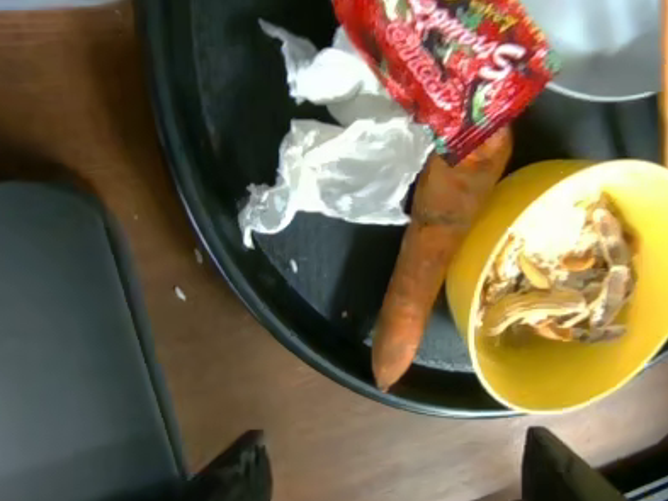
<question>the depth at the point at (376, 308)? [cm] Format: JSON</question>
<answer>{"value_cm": 25.1}</answer>
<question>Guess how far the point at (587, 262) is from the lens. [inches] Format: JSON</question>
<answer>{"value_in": 9.6}</answer>
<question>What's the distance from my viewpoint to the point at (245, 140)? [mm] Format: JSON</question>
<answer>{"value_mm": 207}</answer>
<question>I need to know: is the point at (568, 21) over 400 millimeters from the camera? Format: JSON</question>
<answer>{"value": false}</answer>
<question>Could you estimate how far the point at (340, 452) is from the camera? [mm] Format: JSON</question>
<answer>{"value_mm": 285}</answer>
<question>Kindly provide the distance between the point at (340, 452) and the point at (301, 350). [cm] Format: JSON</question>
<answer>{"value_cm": 8.7}</answer>
